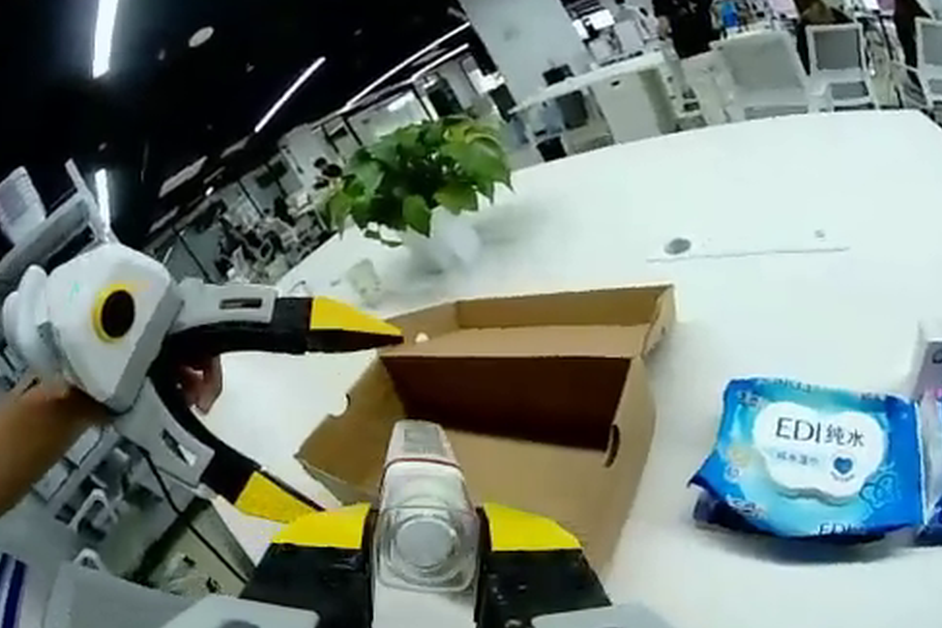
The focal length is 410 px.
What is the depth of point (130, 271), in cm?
15.5
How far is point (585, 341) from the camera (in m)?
0.395
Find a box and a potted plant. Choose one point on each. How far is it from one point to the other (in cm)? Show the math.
Box: at (534, 385), depth: about 33.7 cm
Potted plant: at (407, 186), depth: about 69.3 cm
Gap across the image: about 31.3 cm
Depth gap = 69.3 - 33.7 = 35.6 cm
Distance = sqrt(gap across the image^2 + depth gap^2) = sqrt(31.3^2 + 35.6^2) = 47.4 cm
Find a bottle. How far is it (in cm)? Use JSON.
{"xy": [428, 516], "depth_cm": 9.9}
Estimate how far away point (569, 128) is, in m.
4.024
